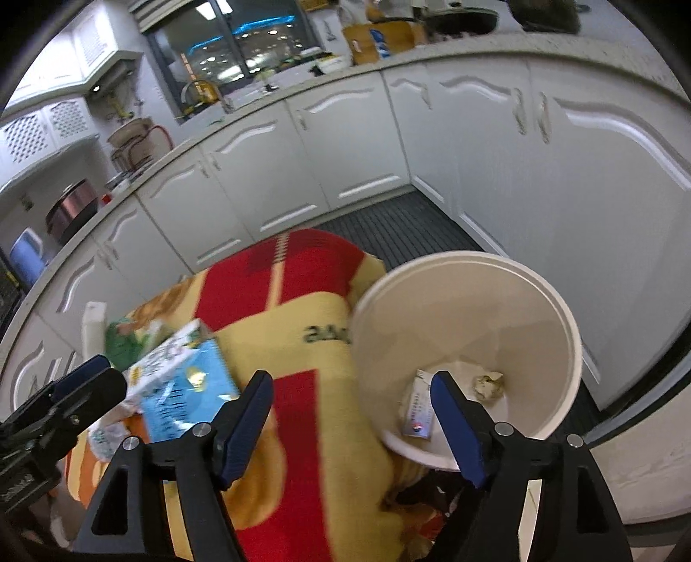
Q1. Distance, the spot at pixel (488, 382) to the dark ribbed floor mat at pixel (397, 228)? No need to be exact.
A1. I get 90 centimetres.

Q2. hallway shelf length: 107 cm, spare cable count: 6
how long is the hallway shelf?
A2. the hallway shelf is 107 cm long.

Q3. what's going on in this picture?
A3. a gripper with dark fingers is reaching over a red and yellow cloth with some packages on it, next to a round beige container, in a kitchen with white cabinets.

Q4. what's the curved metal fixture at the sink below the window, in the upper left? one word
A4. faucet

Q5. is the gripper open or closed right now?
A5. the gripper is open.

